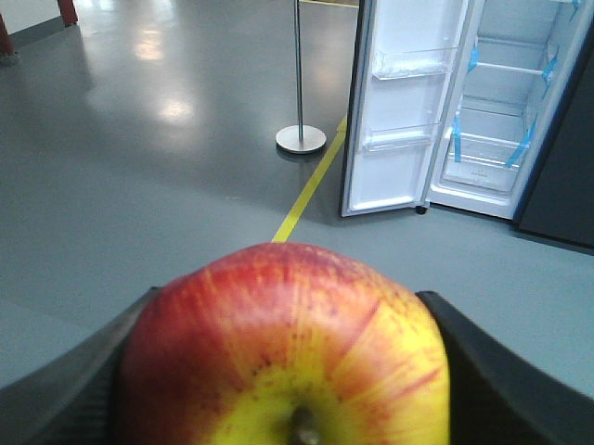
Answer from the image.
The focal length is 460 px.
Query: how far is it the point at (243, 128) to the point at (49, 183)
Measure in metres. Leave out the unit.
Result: 1.02
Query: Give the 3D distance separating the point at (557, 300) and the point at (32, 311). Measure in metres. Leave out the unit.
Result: 1.81
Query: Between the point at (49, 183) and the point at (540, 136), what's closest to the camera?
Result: point at (540, 136)
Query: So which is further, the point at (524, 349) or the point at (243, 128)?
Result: point at (243, 128)
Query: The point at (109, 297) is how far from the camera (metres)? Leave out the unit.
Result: 1.61
